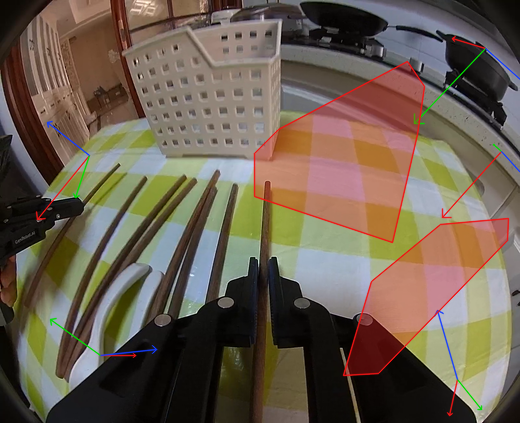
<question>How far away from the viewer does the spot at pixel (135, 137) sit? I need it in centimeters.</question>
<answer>29.1 cm</answer>
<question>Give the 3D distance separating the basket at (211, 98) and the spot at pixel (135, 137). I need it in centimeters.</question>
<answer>22.7 cm</answer>
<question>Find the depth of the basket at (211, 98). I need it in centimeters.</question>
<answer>15.9 cm</answer>
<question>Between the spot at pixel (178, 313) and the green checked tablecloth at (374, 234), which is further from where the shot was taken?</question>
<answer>the green checked tablecloth at (374, 234)</answer>
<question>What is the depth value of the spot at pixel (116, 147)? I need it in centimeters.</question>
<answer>27.8 cm</answer>
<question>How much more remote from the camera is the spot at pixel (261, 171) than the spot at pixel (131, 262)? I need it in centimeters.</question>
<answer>5.8 cm</answer>
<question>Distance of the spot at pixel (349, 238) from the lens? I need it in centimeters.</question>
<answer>14.9 cm</answer>
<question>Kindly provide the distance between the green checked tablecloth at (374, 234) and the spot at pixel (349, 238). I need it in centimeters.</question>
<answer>2.5 cm</answer>
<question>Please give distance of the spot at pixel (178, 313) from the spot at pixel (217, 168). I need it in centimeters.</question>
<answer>15.0 cm</answer>
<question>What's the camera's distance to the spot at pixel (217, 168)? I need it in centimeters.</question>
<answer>21.0 cm</answer>
